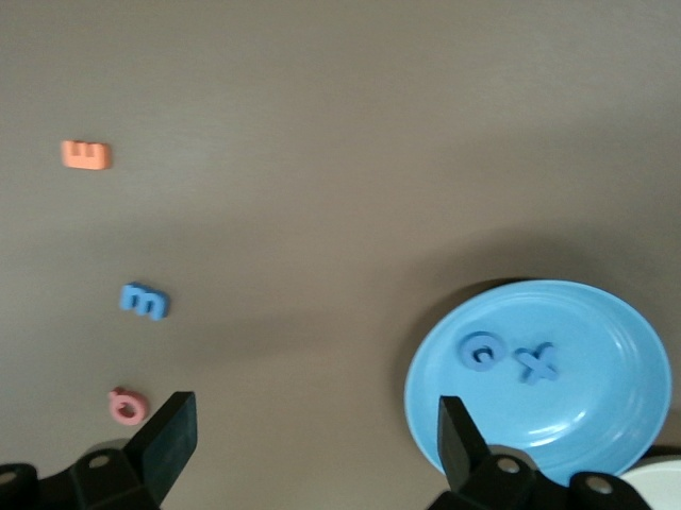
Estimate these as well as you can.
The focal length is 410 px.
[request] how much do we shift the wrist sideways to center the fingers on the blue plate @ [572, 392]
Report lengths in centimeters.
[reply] 19.9 cm to the right
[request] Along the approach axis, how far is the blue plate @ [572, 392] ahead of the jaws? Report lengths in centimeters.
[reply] 16.9 cm
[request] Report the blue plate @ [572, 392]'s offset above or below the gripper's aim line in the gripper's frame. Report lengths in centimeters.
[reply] 6.3 cm down
